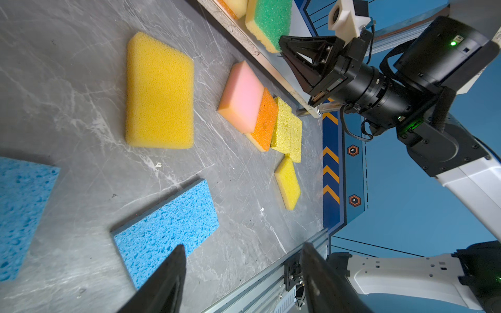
What vertical offset, in the gripper frame, lies between the pink sponge at (244,89) and the gripper's approach axis?
Answer:
Up by 4.4 cm
Camera view: the orange sponge at (260,137) left or right of the gripper?
Answer:
Right
I need to center on the bright yellow sponge at (280,139). Shift left or right?
Answer:
Right
